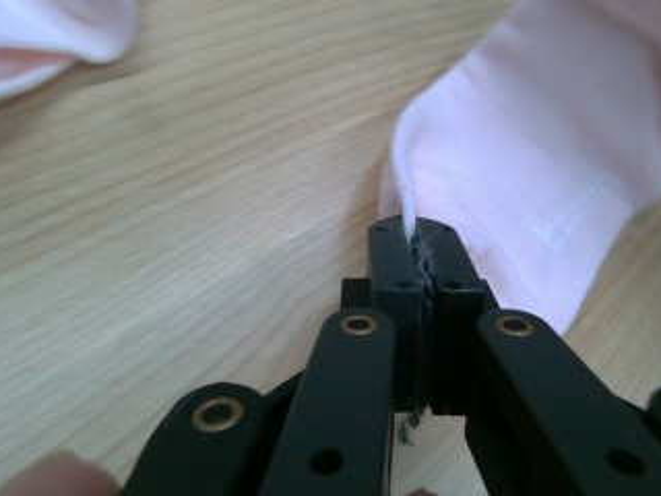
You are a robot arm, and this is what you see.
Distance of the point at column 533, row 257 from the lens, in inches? around 4.9 in
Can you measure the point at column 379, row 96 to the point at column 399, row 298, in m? around 0.094 m
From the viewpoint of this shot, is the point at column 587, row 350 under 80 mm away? no
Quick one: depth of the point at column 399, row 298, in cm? around 7.7 cm
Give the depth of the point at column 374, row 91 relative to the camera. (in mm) around 150 mm
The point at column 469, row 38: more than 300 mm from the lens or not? no
